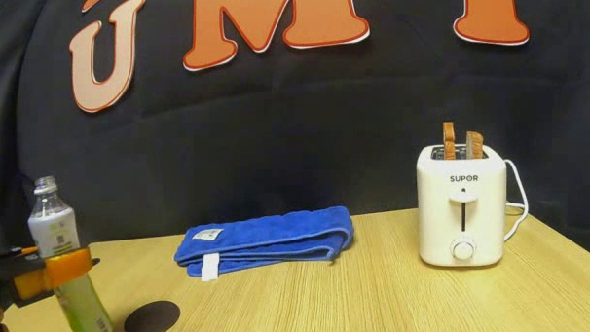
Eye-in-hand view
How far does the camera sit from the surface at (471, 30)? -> It's roughly 0.527 meters from the lens.
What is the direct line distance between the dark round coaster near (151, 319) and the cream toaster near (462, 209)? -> Somewhere around 0.481 meters.
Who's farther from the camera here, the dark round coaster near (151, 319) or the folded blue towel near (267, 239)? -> It would be the folded blue towel.
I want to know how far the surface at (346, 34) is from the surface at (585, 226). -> Approximately 0.766 meters.
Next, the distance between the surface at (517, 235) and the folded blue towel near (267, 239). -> approx 0.471 meters
